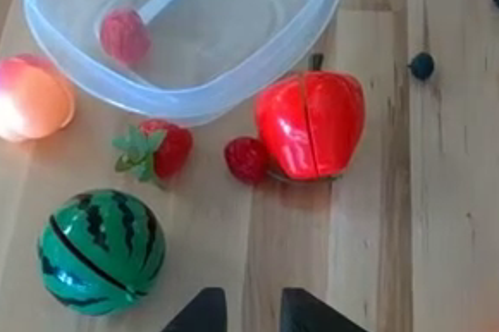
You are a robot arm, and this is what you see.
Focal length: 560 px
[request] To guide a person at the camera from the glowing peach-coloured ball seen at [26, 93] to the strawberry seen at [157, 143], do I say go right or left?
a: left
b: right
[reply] b
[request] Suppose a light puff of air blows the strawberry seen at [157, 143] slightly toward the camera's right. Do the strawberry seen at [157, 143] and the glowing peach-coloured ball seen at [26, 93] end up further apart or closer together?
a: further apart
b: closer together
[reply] a
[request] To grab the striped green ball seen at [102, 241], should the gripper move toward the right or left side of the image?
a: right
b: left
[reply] b
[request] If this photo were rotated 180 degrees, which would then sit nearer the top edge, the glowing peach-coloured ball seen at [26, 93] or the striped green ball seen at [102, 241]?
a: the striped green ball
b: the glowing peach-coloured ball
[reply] a
